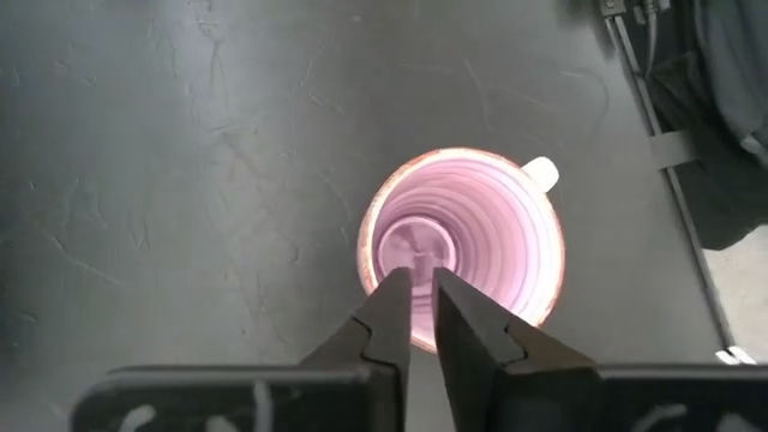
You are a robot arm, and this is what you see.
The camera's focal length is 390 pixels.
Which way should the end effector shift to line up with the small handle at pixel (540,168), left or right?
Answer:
right
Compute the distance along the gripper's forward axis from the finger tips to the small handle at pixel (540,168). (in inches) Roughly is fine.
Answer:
8 inches
